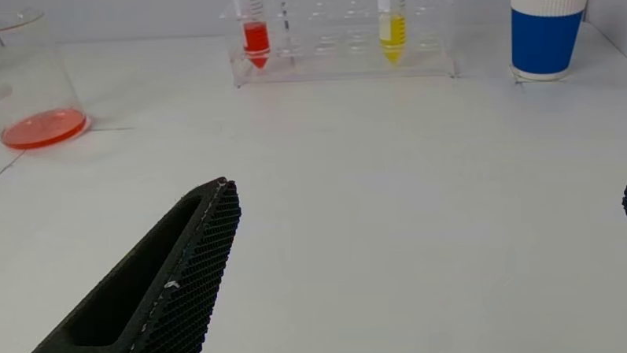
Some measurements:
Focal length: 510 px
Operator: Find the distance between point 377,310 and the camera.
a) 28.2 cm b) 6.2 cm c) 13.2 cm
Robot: a
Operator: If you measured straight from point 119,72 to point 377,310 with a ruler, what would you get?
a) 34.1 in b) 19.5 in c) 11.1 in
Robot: b
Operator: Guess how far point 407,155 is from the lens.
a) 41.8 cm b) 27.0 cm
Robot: a
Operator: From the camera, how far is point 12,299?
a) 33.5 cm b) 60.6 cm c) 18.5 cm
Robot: a
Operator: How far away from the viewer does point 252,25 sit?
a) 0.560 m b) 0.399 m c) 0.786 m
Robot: a
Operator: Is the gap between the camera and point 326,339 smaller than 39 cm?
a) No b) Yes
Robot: b
